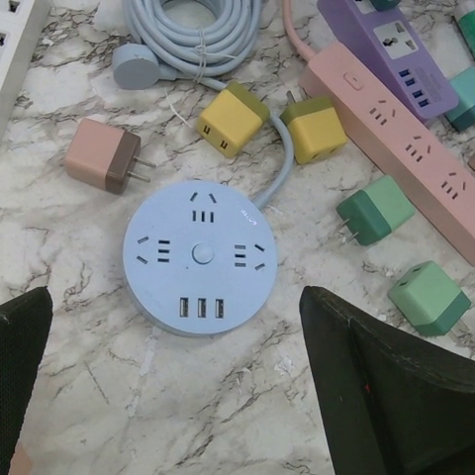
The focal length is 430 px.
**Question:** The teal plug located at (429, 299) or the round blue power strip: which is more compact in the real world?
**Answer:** The teal plug.

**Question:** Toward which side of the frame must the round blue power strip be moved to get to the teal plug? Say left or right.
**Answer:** Right.

